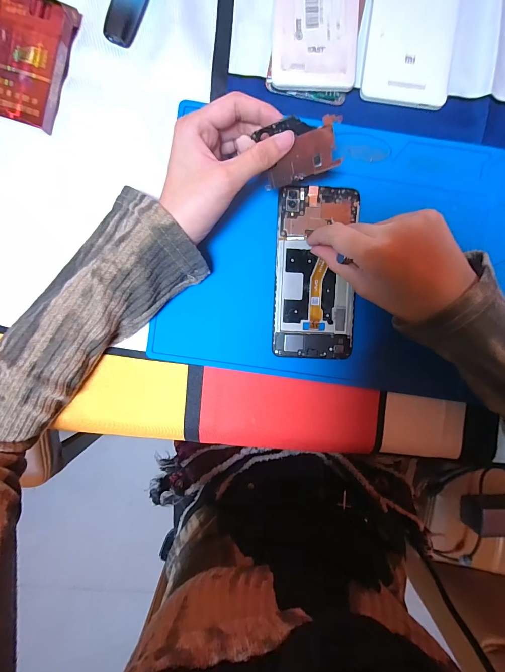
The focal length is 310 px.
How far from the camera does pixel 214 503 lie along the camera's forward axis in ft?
1.25

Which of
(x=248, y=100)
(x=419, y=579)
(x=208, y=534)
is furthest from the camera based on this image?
(x=419, y=579)

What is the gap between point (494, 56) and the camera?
27.0 centimetres

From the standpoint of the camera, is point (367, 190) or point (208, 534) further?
point (208, 534)

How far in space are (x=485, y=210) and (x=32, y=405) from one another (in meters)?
0.42

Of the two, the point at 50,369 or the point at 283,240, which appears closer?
the point at 50,369

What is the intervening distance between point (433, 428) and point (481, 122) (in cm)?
28.0

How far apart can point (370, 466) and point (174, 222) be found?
16.49 inches

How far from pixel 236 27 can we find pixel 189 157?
0.16m

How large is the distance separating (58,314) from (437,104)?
36.3 centimetres

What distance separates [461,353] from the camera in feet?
0.76

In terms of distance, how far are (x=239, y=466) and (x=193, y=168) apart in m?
0.34

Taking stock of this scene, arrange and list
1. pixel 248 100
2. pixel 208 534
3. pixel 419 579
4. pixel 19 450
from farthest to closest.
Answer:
pixel 419 579 > pixel 208 534 > pixel 19 450 > pixel 248 100

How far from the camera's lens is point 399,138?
276 millimetres

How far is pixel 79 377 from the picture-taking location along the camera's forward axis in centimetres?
26.2

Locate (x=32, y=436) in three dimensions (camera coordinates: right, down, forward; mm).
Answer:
(-182, 83, 256)

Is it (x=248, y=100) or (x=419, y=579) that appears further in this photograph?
(x=419, y=579)

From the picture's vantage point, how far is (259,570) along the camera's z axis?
268 mm

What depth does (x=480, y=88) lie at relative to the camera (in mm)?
273

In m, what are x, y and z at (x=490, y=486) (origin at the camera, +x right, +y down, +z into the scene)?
(0.484, 0.306, 0.630)

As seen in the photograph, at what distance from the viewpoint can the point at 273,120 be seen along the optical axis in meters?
0.22

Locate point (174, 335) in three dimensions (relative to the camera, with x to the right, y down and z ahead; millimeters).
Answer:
(-71, 0, 282)

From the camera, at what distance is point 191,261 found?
243 mm
